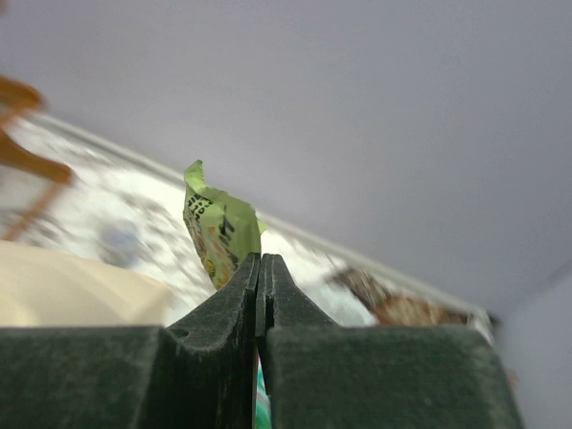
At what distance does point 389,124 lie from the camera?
0.611 metres

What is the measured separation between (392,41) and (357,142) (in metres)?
0.167

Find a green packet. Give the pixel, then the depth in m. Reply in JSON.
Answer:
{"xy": [218, 233], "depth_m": 0.172}

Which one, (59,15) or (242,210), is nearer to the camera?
(242,210)

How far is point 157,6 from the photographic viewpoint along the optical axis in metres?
0.591

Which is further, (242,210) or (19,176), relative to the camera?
(19,176)

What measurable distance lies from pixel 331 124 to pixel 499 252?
39.5 cm

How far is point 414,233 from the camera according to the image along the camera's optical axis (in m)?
0.726

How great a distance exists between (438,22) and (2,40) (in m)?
0.777

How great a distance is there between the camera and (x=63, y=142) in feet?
2.438

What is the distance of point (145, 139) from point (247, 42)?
0.306 metres

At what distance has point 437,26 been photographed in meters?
0.510

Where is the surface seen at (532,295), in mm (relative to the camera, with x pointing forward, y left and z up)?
(741, -483, -159)

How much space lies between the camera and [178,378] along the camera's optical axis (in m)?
0.035

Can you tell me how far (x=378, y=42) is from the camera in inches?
21.29

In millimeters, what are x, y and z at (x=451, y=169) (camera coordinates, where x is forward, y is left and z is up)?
(628, -275, 76)

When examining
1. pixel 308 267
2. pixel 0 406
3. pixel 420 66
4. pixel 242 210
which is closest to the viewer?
pixel 0 406

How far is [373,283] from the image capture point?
678 mm
